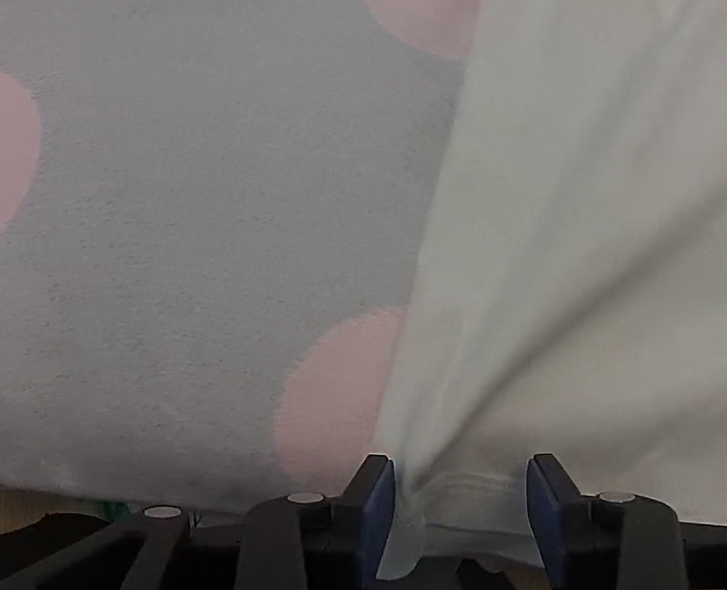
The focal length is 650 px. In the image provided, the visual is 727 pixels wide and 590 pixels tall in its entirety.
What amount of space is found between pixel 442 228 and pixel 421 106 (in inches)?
1.53

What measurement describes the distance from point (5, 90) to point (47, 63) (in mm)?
19

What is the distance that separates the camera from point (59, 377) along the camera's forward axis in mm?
190

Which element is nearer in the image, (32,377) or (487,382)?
(487,382)

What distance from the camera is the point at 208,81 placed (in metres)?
0.20

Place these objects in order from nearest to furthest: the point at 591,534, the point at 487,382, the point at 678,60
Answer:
the point at 591,534 < the point at 487,382 < the point at 678,60

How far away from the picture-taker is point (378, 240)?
0.612 feet

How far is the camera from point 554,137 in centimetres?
18.6

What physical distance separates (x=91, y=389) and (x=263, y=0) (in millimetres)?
135

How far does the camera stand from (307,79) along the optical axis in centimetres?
19.3

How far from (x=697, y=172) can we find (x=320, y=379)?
0.13 metres

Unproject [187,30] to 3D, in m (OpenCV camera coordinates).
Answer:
(-0.061, -0.087, 0.197)

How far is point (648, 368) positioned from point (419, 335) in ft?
0.22

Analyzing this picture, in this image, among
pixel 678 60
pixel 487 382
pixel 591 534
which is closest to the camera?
pixel 591 534

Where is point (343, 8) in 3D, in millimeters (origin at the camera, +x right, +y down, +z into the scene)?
(-9, -93, 195)

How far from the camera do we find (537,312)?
17.0 cm

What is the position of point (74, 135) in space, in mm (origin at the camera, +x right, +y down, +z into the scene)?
(-98, -52, 195)

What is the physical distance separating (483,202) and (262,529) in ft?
0.40

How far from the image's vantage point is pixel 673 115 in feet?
0.61

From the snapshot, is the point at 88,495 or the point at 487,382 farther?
the point at 88,495

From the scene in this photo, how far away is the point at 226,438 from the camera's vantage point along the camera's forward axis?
186mm

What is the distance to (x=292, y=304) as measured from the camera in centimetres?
18.7
